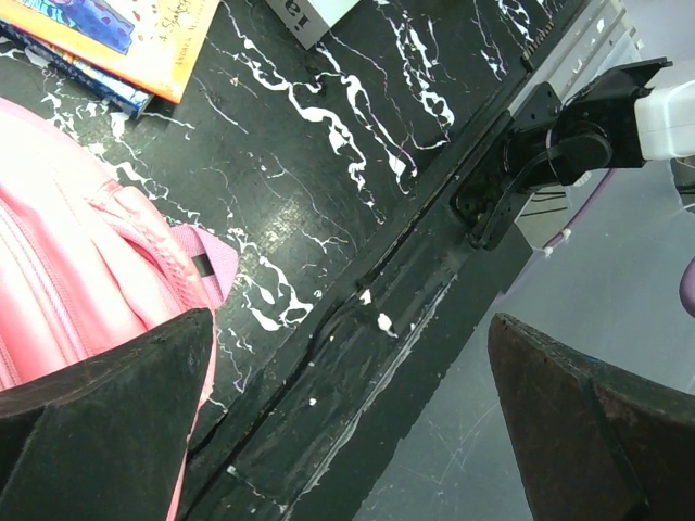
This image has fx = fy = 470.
How far away does the point at (x=65, y=474) sit from the point where this was shot? approx. 7.5 cm
Need the camera-distance difference: the point at (x=376, y=227) minus the point at (x=577, y=454). approx. 31.7 cm
Check which of the point at (x=99, y=101) and the point at (x=610, y=322) is farther from the camera. the point at (x=610, y=322)
